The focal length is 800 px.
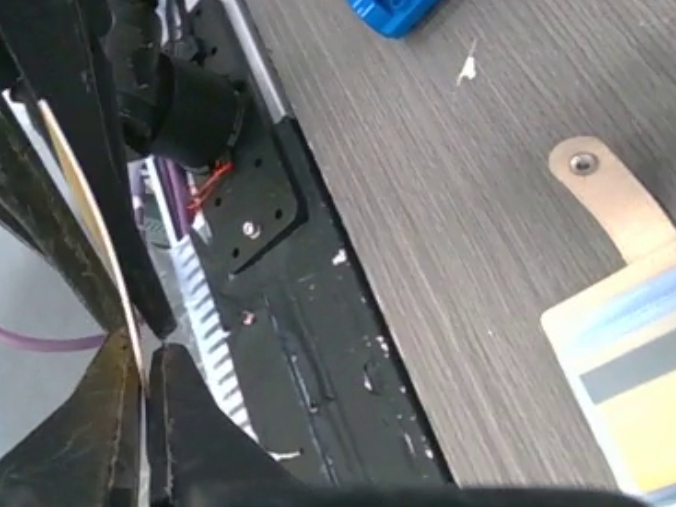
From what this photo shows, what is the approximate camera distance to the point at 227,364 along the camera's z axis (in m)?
0.487

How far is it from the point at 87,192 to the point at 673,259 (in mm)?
249

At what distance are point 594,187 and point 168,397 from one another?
10.75 inches

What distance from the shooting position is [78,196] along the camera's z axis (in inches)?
6.18

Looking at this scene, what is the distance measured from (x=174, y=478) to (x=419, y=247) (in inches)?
13.45

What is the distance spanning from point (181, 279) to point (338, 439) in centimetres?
16.8

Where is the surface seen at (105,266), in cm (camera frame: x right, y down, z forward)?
(-4.8, 0.3, 16.1)

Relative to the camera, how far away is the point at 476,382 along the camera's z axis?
0.383 meters

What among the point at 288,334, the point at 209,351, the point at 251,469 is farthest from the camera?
the point at 209,351

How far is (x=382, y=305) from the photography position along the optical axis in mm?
424

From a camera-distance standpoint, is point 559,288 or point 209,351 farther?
point 209,351

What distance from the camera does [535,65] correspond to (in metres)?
0.390

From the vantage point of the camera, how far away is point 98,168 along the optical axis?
153mm

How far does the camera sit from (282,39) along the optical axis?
50.9 centimetres

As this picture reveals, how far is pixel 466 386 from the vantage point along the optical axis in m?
0.385

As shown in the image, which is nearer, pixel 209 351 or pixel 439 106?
pixel 439 106

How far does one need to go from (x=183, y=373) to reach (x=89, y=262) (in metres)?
0.053

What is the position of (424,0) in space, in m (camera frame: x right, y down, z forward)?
(0.041, -0.126, 0.418)

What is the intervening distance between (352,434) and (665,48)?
0.736ft

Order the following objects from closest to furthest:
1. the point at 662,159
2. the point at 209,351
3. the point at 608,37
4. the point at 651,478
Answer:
the point at 651,478, the point at 662,159, the point at 608,37, the point at 209,351

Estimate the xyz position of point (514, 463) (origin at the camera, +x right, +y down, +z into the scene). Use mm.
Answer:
(73, 90, 364)

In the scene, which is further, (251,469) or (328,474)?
(328,474)

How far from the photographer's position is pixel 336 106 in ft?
1.537
